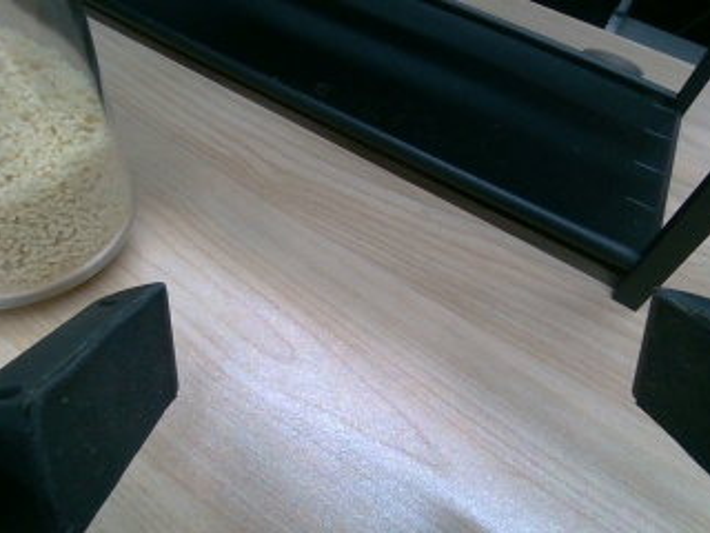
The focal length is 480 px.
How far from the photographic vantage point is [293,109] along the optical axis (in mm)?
278

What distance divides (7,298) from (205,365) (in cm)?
7.0

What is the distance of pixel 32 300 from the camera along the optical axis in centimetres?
16.9

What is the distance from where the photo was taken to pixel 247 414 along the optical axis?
159mm

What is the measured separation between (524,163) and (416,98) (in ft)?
0.25

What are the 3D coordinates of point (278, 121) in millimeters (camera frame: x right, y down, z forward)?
(-43, -82, 274)

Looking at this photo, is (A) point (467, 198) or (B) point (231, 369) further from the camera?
(A) point (467, 198)

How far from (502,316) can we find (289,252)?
0.10 metres

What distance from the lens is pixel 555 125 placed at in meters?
0.29

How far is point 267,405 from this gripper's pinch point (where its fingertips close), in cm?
7.5

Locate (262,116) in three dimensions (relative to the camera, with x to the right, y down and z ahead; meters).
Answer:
(-0.052, -0.085, 0.275)

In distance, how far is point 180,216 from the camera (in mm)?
215

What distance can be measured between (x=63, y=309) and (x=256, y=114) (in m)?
0.15

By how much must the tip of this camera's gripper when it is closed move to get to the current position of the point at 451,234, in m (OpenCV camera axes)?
(0.037, -0.022, 0.122)

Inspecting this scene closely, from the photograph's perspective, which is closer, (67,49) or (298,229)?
(67,49)

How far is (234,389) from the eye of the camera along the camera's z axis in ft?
0.54

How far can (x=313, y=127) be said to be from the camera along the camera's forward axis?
0.899 feet

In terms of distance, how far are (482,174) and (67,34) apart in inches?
7.17

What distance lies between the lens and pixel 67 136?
158mm

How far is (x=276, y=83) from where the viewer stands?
0.28 meters

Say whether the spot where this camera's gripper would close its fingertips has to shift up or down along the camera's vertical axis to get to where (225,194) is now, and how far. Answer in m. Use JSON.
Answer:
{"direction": "up", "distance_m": 0.041}

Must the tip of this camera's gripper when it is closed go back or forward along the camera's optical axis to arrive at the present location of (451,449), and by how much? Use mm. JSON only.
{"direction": "forward", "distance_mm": 49}

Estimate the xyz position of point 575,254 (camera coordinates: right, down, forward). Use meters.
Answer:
(0.107, -0.006, 0.232)

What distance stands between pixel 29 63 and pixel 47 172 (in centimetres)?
3.3

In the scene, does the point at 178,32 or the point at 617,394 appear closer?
the point at 617,394
